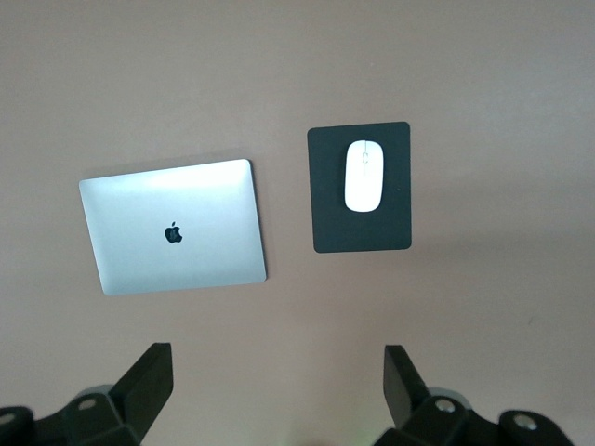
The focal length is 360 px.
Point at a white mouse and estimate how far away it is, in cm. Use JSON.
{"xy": [364, 164], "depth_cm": 56.6}
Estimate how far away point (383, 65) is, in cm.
56.1
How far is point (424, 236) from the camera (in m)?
0.60
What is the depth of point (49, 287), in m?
0.67
